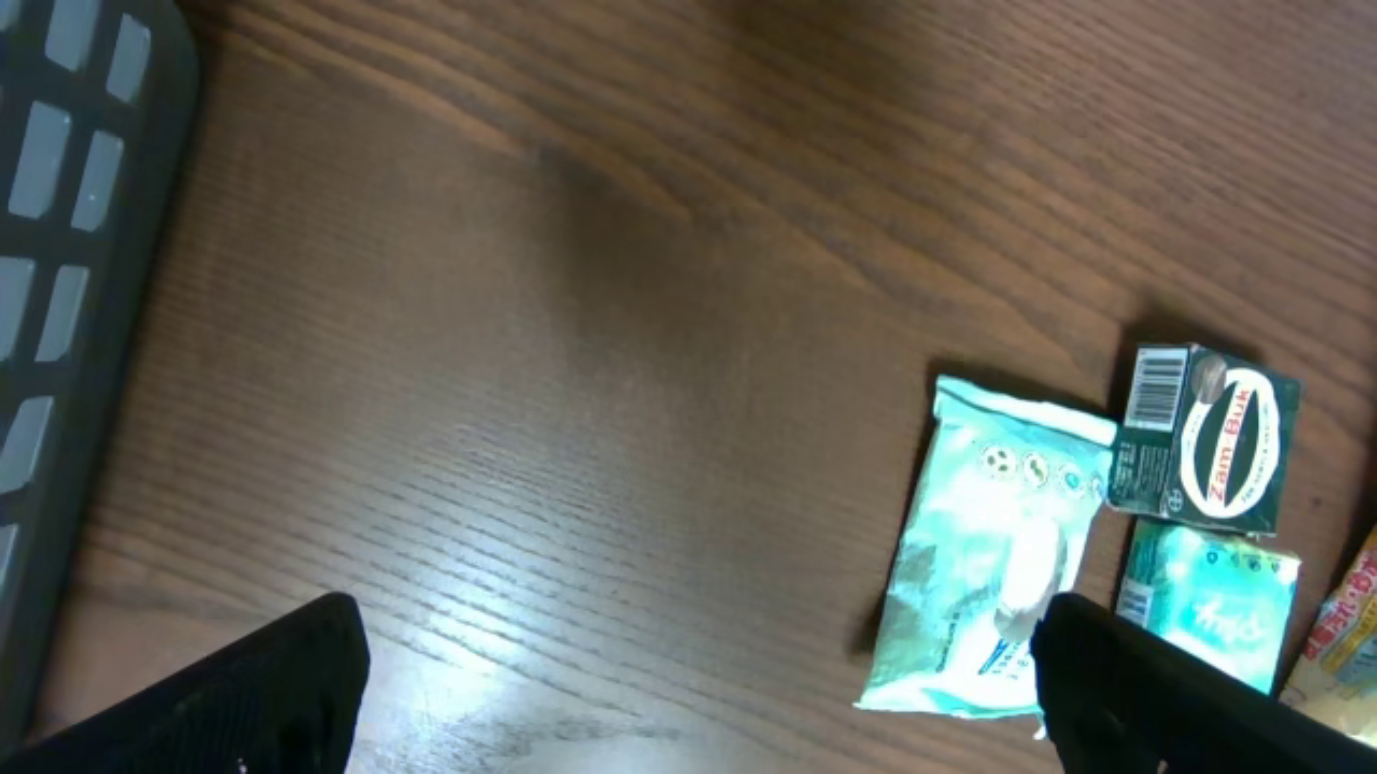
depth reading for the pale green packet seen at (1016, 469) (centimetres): 24.5
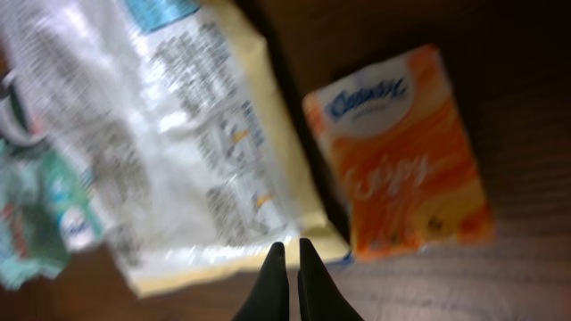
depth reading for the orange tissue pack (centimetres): 10.1
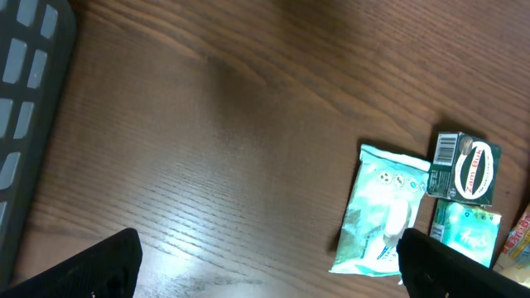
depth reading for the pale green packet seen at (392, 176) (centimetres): 24.5
